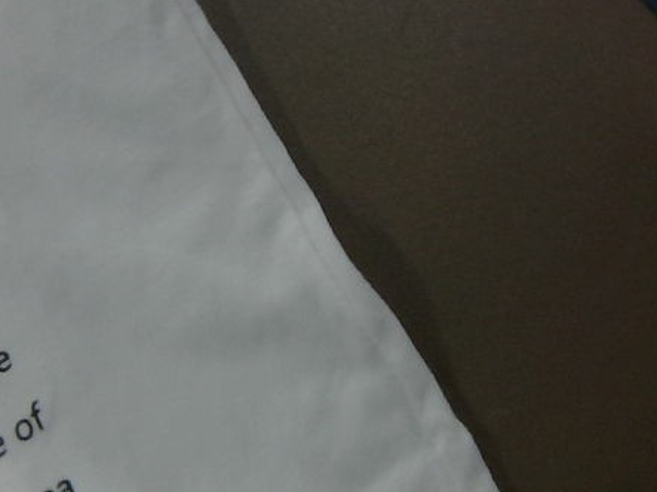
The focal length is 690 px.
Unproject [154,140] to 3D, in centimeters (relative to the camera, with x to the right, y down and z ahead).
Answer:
(-5.2, -3.2, 20.7)

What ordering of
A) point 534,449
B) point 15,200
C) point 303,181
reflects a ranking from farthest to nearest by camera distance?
point 15,200 > point 303,181 > point 534,449

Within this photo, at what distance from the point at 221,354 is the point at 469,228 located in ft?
0.251

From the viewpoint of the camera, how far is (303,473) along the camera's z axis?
0.597ft

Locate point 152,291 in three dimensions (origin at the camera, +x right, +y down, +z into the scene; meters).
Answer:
(-0.051, 0.013, 0.200)

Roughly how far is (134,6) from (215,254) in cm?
8.4

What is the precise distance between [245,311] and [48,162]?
0.082 metres

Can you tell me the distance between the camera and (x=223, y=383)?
19.1cm

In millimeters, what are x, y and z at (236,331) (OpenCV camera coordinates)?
(-26, 24, 192)

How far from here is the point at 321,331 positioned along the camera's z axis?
18.4 cm

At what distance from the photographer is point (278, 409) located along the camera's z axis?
7.32 inches

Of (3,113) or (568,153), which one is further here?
(3,113)

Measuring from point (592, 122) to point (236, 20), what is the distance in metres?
0.107

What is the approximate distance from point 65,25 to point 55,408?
0.393 feet

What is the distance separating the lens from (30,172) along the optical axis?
8.51 inches

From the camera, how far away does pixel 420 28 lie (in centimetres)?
19.1

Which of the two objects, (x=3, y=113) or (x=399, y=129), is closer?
(x=399, y=129)

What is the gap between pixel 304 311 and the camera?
186mm

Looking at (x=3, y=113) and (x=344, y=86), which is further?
(x=3, y=113)

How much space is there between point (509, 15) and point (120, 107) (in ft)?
0.384

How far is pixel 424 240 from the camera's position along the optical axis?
184 millimetres

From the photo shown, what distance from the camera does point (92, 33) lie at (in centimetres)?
21.7

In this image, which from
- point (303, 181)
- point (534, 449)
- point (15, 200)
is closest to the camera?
point (534, 449)
